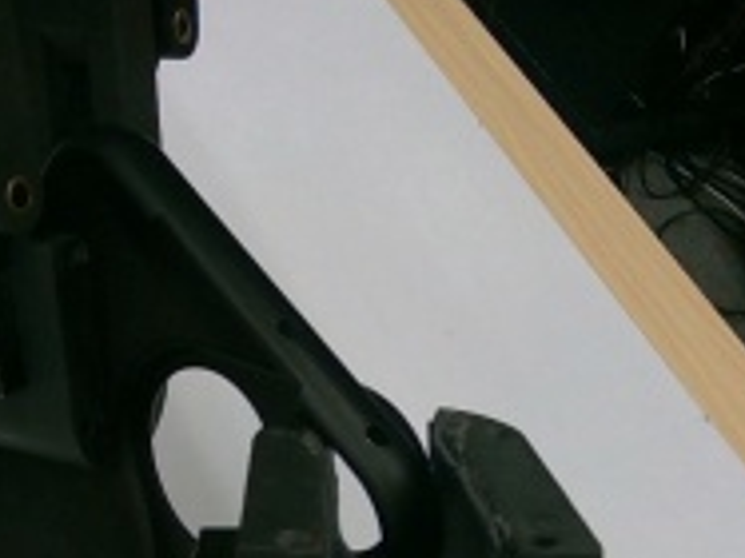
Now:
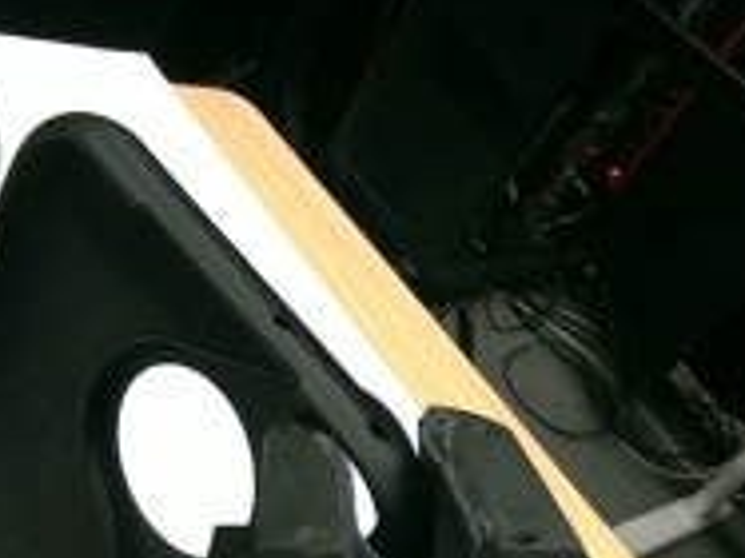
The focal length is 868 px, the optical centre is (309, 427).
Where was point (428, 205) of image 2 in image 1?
[583, 55]
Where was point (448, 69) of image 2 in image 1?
out of view
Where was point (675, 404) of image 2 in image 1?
out of view
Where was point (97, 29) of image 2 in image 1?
out of view
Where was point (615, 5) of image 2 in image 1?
out of view
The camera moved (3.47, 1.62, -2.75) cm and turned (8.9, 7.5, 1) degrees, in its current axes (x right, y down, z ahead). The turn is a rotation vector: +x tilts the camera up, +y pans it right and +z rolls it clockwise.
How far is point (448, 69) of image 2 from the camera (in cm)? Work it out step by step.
In image 1: out of view, so can't triangulate
Estimated depth ≈ 159.5 cm
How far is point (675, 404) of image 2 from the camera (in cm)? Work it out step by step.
In image 1: out of view, so can't triangulate
Estimated depth ≈ 197.5 cm
